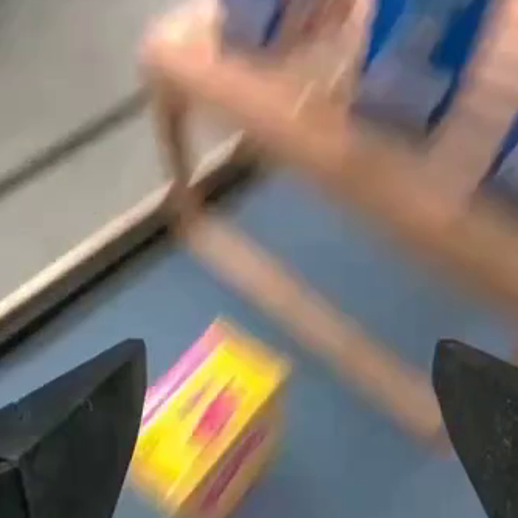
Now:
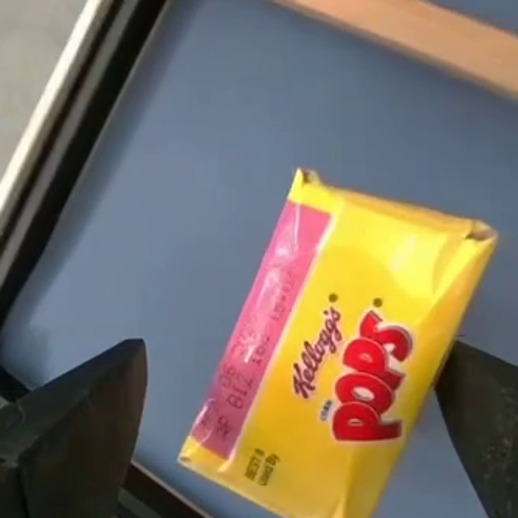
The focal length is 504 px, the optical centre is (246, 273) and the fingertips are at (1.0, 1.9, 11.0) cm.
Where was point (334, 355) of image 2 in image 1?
[204, 400]
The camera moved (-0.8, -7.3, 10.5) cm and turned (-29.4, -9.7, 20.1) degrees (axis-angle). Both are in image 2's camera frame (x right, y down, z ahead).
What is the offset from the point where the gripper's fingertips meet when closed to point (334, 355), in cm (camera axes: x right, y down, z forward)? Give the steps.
In image 1: (204, 400)
Lens distortion: small
Corrected for the turn = (204, 400) rotated by (29.4, 9.7, -20.1) degrees = (290, 132)
Disparity in y = 132 - 355 = -223 px
Pixels from centre = 132 - 273 = -141 px
Depth = (focal length · move down - pixels from centre · move ahead) / disparity = (504 · (-7.3) - (-141) · 10.5) / (-223) = (-3679.2 - (-1480.5)) / (-223) = -2198.7 / (-223) = 9.9 cm
Right of the camera = (x - centre x) · depth / focal length = (334 - 246) · 9.9 / 504 = 1.7 cm
Down from the camera = (y - centre y) · depth / focal length = (355 - 273) · 9.9 / 504 = 1.6 cm
From the fingertips = (right, down, depth) - fingertips = (1.7, 1.6, 9.9) - (1.0, 1.9, 11.0) = (0.7, -0.3, -1.1) cm
Between the fingers? yes
